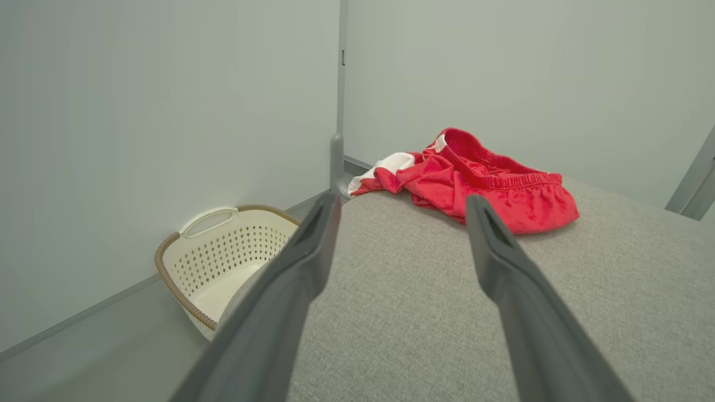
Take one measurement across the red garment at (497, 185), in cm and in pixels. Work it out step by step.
Real span: about 23.7 cm
Edge pixels: (387, 157), (575, 206)
Span in the image = sqrt((575 - 387)^2 + (206 - 157)^2) = 194 px
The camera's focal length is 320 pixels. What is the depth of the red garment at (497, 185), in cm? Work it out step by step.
Distance from the camera = focal length * real span / span in the image = 320 * 23.7 / 194 = 39.1 cm
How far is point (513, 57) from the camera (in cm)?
75.2
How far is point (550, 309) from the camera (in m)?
0.064
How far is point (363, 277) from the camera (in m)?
0.285
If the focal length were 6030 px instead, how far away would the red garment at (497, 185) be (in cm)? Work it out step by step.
Distance from the camera = focal length * real span / span in the image = 6030 * 23.7 / 194 = 736.7 cm
